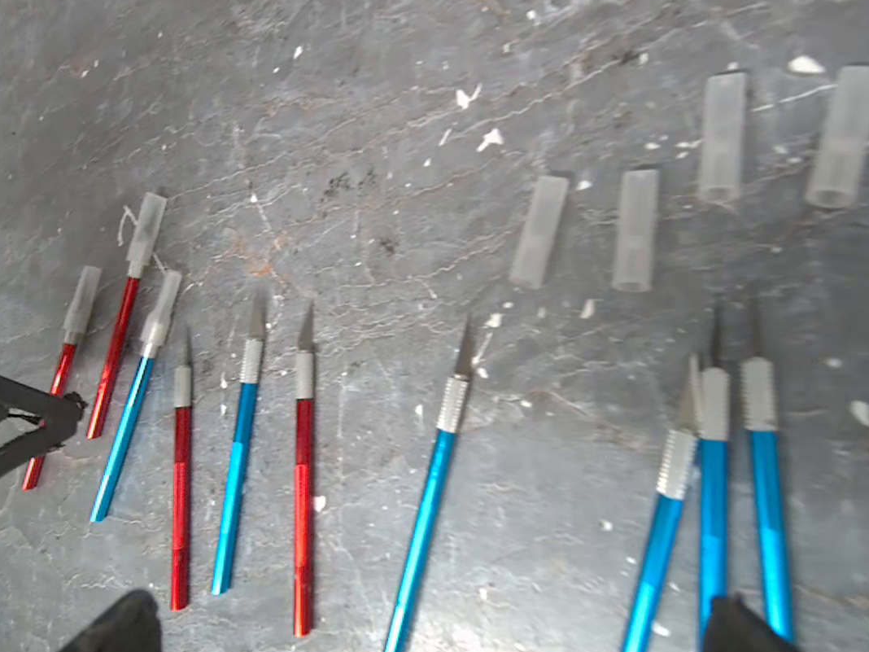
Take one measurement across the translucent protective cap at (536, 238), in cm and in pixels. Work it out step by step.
True span ~ 4.2 cm
Opposite edges: (524, 287), (553, 176)
Span in the image = sqrt((553 - 524)**2 + (287 - 176)**2) = 115 px
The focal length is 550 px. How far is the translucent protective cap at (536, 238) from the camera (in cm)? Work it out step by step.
Distance = focal length * true span / span in the image = 550 * 4.2 / 115 = 20.1 cm
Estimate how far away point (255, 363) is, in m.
0.28
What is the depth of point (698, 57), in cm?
19.8
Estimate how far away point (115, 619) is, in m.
0.08
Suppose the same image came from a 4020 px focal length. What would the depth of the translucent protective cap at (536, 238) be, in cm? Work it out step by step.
Distance = focal length * true span / span in the image = 4020 * 4.2 / 115 = 146.8 cm
